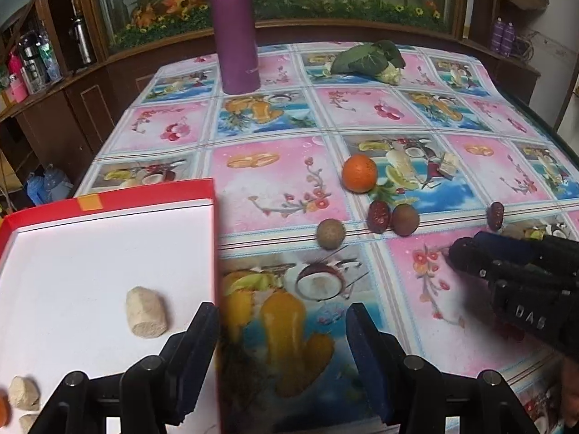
Would it be false to say the purple flask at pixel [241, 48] is to the left of the rough brown round fruit at pixel [329, 232] from the camera's view?
no
Relative to the purple flask, does the rough brown round fruit at pixel [329, 232] belong to the background or the foreground of the shot?
the foreground
To make the purple flask as far from the camera as the rough brown round fruit at pixel [329, 232], which way would the purple flask need to move, toward the camera or away from the camera?
toward the camera
Reading the photo as a north-up map, which of the rough brown round fruit at pixel [329, 232] or the purple flask would you reach first when walking in from its northern edge?
the purple flask
If a cloth were dragged sideways across the view toward the left, which would be the final one it met, the purple flask or the rough brown round fruit at pixel [329, 232]?
the purple flask
